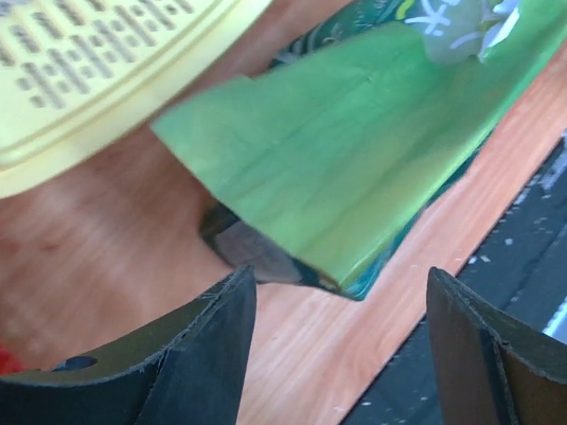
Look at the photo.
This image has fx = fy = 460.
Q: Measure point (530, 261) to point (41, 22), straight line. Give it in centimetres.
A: roughly 42.0 cm
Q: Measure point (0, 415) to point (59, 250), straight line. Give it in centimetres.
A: roughly 30.1 cm
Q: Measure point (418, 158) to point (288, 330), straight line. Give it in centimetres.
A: roughly 23.3 cm
